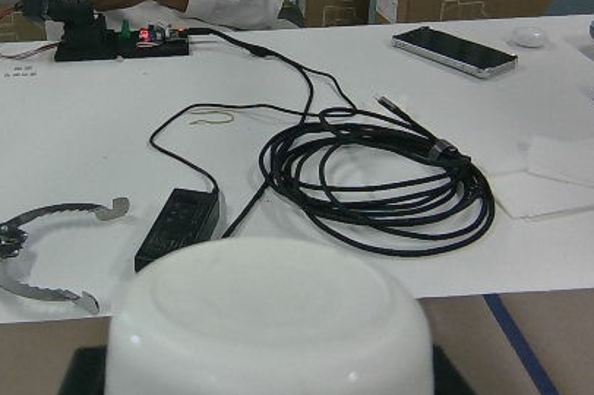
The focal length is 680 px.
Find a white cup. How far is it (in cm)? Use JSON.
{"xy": [269, 359], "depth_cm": 10.4}
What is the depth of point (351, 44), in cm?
101.7
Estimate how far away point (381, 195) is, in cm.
67.1
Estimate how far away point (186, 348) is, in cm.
10.8
